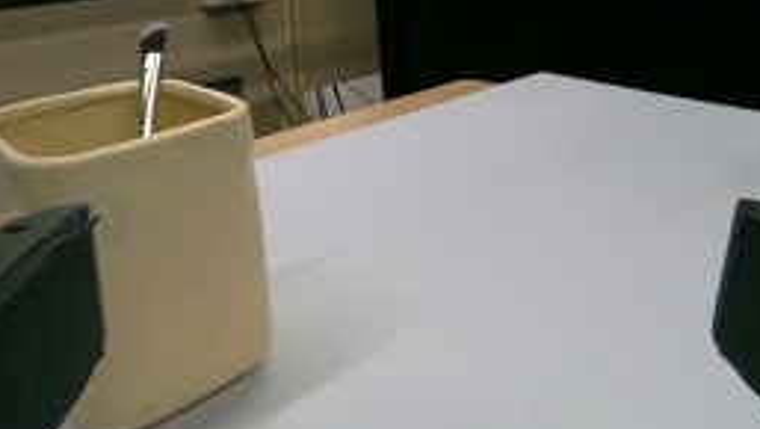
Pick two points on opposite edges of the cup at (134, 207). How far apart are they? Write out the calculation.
Physical span ≈ 12.9 cm
Endpoints: (93, 87), (200, 397)
Span in pixels = √((200 − 93)² + (397 − 87)²) = 328 px
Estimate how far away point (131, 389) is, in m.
0.22
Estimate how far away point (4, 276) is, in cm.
7.0
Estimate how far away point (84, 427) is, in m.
0.23
